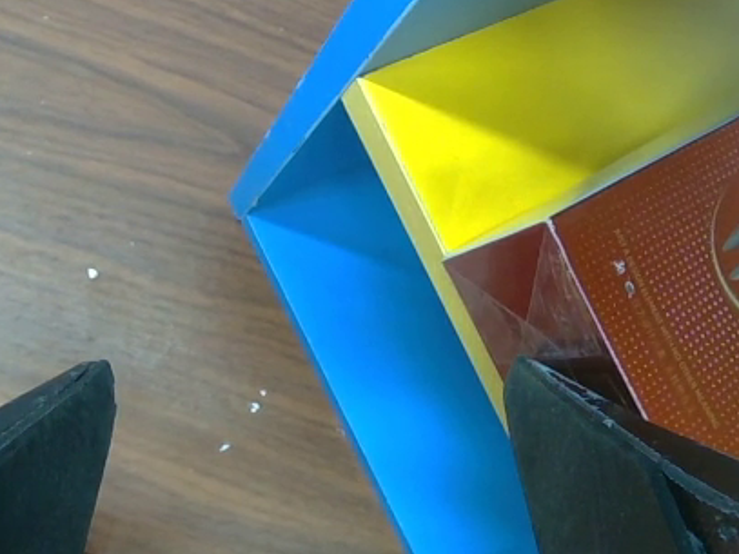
**Question:** What is the distance between the camera and pixel (487,540)?
Options: 16.7 inches | 8.2 inches | 23.9 inches | 11.7 inches
**Answer:** 11.7 inches

**Question:** Range to pixel (614,514)?
Options: 2.0 inches | 1.0 inches | 3.8 inches
**Answer:** 3.8 inches

**Question:** How far is pixel (62,309) from where the picture was taken?
Options: 5.0 inches | 21.6 inches | 10.4 inches | 2.4 inches
**Answer:** 10.4 inches

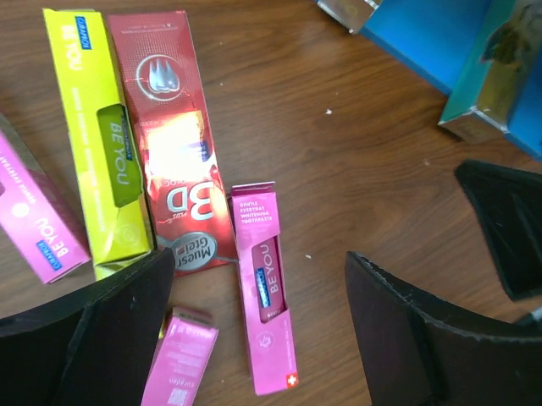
**Question:** What is the distance between the camera and pixel (459,215)?
Options: 24.1 inches | 4.8 inches | 14.1 inches | 8.2 inches
**Answer:** 14.1 inches

**Question:** Range to pixel (25,83)?
Options: 9.9 inches | 17.4 inches
**Answer:** 9.9 inches

**Question:** How far is pixel (212,71) from where the picture was taken?
Options: 11.5 inches | 29.2 inches | 18.3 inches
**Answer:** 11.5 inches

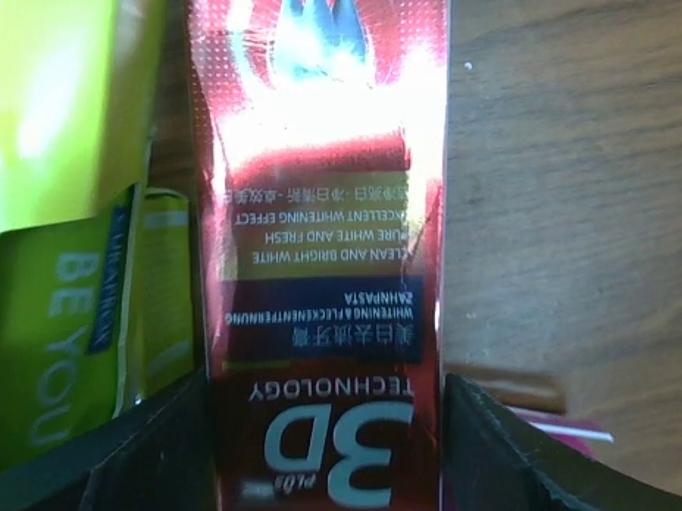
**Question:** What is the distance between the camera and pixel (590,507)?
Options: 2.5 inches | 1.3 inches | 5.0 inches
**Answer:** 2.5 inches

**Question:** Range to pixel (277,2)?
Options: 9.9 inches | 2.3 inches | 20.7 inches | 4.7 inches
**Answer:** 4.7 inches

**Question:** How far is pixel (663,222) from where the picture was taken?
Options: 6.6 inches | 3.0 inches | 4.4 inches | 2.0 inches
**Answer:** 6.6 inches

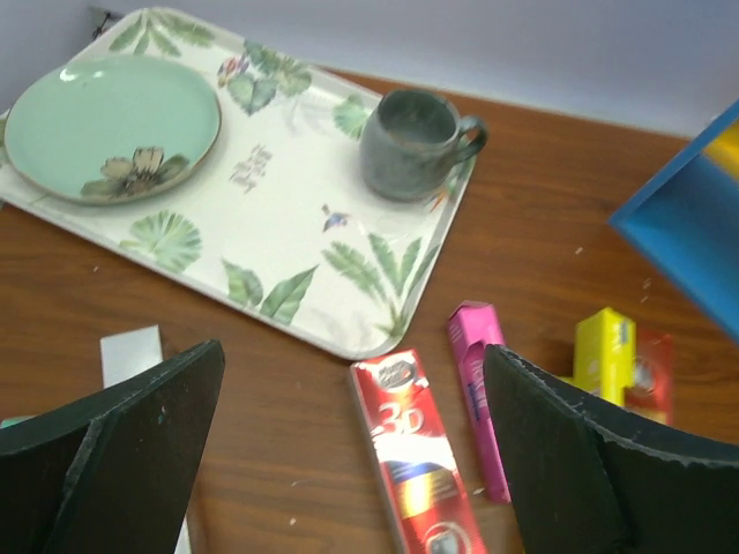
**Question:** What is the distance between the camera and pixel (359,248)?
Options: 50.5 inches | 17.7 inches | 29.9 inches
**Answer:** 17.7 inches

**Question:** Range to pixel (314,508)?
Options: 13.6 inches | 24.6 inches
**Answer:** 13.6 inches

**Question:** How far is pixel (214,210) from where the picture was taken?
Options: 9.0 inches | 4.7 inches | 2.4 inches | 17.3 inches
**Answer:** 17.3 inches

